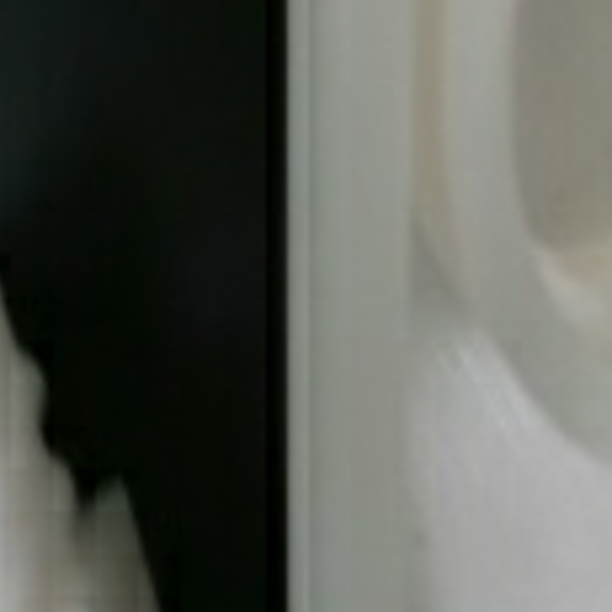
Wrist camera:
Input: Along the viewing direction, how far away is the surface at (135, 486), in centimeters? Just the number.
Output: 13.7
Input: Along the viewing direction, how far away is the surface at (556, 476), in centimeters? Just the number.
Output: 13.1
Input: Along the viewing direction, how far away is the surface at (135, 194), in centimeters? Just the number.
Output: 13.2
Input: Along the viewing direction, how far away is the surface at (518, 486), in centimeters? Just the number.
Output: 13.1
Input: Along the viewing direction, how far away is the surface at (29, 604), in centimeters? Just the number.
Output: 12.0
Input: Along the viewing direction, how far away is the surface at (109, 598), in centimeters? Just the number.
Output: 12.3
